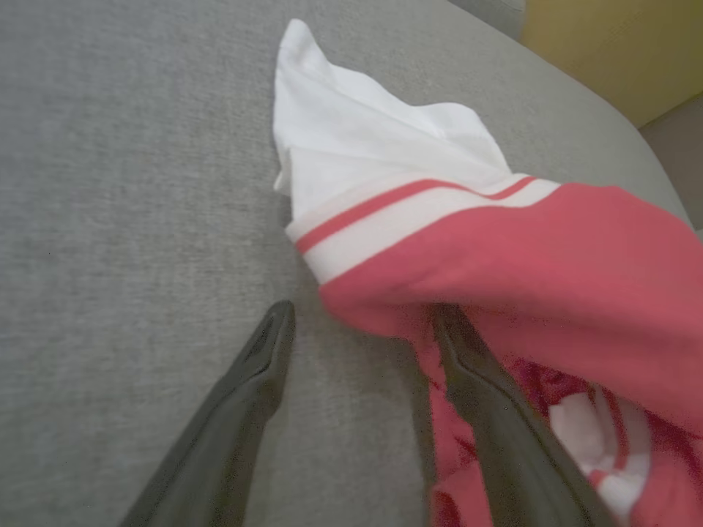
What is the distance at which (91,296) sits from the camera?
0.086m

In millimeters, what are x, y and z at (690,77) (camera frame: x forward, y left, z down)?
(575, -575, -318)

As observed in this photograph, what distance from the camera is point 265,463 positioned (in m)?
0.092

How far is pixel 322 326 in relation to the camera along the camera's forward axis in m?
0.113

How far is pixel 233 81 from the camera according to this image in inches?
5.14

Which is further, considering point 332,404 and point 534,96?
point 534,96

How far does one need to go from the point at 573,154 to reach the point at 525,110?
0.059 metres

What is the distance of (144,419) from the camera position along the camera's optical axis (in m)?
0.083

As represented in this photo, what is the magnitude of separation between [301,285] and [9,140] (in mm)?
83

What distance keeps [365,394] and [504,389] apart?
5.2 cm

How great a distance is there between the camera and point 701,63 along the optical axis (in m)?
0.548

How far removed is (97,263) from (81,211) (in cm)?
1.5

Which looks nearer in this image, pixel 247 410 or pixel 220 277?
pixel 247 410

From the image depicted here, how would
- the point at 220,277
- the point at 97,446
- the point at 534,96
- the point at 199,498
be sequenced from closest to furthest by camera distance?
the point at 199,498, the point at 97,446, the point at 220,277, the point at 534,96

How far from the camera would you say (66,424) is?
0.076 metres

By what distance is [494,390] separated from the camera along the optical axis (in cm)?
7.3

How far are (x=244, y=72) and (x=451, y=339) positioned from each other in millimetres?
119

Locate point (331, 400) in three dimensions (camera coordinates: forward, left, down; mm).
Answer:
(107, 6, 42)

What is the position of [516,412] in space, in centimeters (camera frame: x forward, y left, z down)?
(6.8, -3.2, 2.9)

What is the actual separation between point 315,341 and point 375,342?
0.074 feet

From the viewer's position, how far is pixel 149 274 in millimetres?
94

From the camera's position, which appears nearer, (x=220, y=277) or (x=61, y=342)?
(x=61, y=342)

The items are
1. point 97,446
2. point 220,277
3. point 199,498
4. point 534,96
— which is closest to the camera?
point 199,498
